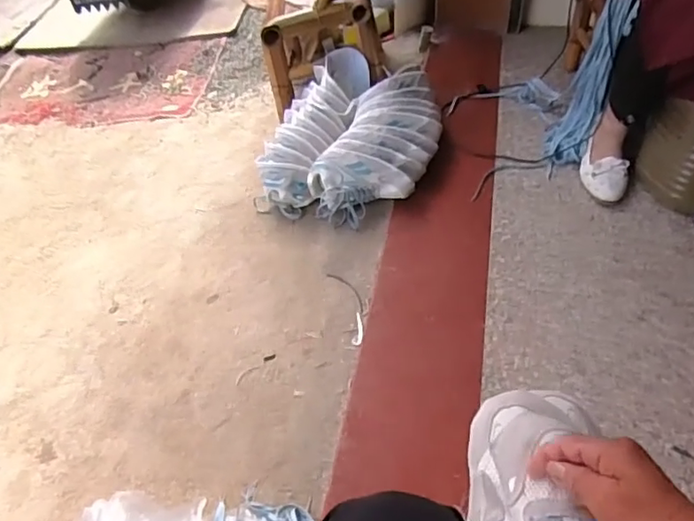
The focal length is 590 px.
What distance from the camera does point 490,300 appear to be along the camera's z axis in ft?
3.603

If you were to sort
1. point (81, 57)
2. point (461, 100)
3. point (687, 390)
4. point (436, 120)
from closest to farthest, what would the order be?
point (687, 390) < point (436, 120) < point (461, 100) < point (81, 57)

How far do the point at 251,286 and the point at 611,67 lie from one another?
896 mm

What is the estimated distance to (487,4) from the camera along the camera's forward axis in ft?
5.566

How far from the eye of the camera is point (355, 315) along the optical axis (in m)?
1.115

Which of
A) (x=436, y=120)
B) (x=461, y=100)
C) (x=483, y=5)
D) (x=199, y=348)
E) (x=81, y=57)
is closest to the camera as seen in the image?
(x=199, y=348)

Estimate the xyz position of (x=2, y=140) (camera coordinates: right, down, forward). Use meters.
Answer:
(-1.055, -0.367, 1.794)

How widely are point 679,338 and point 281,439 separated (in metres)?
0.699

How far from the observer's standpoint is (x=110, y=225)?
1.445 meters

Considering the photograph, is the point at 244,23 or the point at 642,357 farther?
the point at 244,23

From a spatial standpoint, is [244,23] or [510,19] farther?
[244,23]

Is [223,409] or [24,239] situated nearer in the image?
[223,409]

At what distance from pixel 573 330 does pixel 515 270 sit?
164mm

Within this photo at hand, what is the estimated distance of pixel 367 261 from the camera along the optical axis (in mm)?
1212

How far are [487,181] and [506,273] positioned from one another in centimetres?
26.1

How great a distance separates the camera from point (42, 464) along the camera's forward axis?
3.417 feet

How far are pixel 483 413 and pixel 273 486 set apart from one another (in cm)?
51.3

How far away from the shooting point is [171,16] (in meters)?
2.185

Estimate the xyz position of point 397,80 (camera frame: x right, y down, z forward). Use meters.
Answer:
(0.121, -0.429, 1.394)

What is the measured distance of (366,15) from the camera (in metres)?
1.447

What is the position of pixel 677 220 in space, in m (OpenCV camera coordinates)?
(0.675, -0.082, 1.196)

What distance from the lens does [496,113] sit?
1500 millimetres

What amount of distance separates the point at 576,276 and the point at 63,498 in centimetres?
100.6
